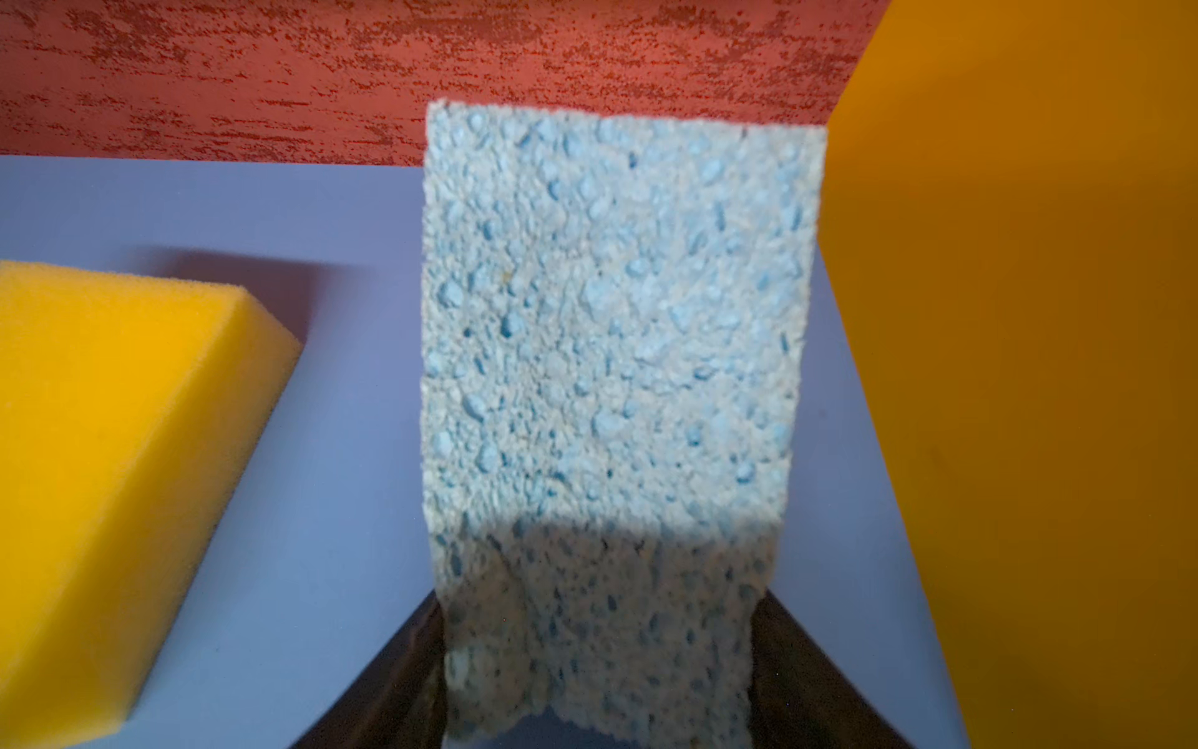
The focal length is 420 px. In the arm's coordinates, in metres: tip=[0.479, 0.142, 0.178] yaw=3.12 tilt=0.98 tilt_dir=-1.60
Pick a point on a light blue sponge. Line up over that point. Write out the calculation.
Light blue sponge: pixel (616, 325)
Where the gripper would land: (586, 606)
Error right in the image ≈ 0.005 m
Error up in the image ≈ 0.039 m
Image right, in the arm's axes = (cos(yaw), sin(yaw)) = (cos(3.12), sin(3.12)) = (-1.000, 0.022)
Image up, in the arm's axes = (-sin(yaw), cos(yaw)) = (-0.022, -1.000)
Move = error right × image right + error up × image up = 0.005 × (-1.000, 0.022) + 0.039 × (-0.022, -1.000) = (-0.006, -0.039) m
New position = tip + move = (0.479, 0.142) + (-0.006, -0.039) = (0.473, 0.103) m
Length of the move = √((-0.006)² + (-0.039)²) = 0.039 m
Already lined up (within 0.02 m)? 0.039 ≥ 0.02, so no
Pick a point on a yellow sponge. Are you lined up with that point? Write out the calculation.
Yellow sponge: pixel (117, 454)
Where the gripper would land: (586, 606)
Error right in the image ≈ -0.107 m
Error up in the image ≈ 0.030 m
Image right, in the arm's axes = (cos(yaw), sin(yaw)) = (cos(3.12), sin(3.12)) = (-1.000, 0.022)
Image up, in the arm's axes = (-sin(yaw), cos(yaw)) = (-0.022, -1.000)
Move = error right × image right + error up × image up = -0.107 × (-1.000, 0.022) + 0.030 × (-0.022, -1.000) = (0.106, -0.032) m
New position = tip + move = (0.479, 0.142) + (0.106, -0.032) = (0.585, 0.110) m
Length of the move = √(0.106² + (-0.032)²) = 0.111 m
Lined up (within 0.02 m)? 0.111 ≥ 0.02, so no
